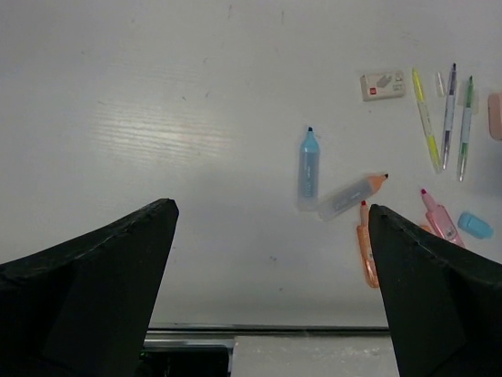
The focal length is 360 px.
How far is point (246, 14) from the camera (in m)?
0.427
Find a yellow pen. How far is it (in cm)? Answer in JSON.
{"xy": [433, 148], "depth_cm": 47.9}
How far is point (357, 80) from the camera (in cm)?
45.8
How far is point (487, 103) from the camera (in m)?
0.499
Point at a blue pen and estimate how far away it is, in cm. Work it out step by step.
Position in the image: (309, 147)
Edges: (307, 211), (310, 127)
Size in the image = sqrt((310 - 307)^2 + (211 - 127)^2) = 84 px
Actual size: about 10.3 cm
Depth = focal length * actual size / size in the image = 360 * 10.3 / 84 = 44.1 cm
